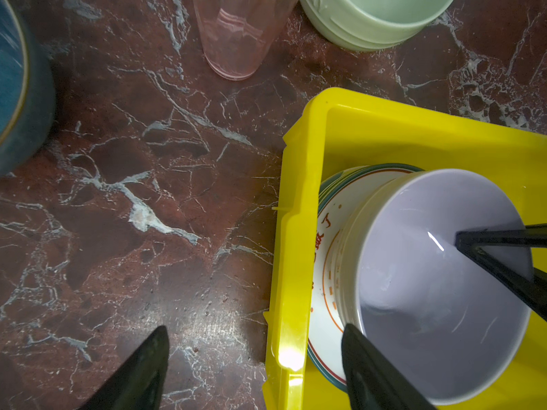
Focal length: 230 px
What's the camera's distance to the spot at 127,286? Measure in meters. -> 0.20 m
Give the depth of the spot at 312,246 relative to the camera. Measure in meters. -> 0.15 m
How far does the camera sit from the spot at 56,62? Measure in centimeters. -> 19 cm
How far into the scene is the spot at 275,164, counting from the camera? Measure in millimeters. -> 242 mm
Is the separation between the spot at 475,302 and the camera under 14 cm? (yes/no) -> no
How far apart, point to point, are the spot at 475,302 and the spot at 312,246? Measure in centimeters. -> 17 cm
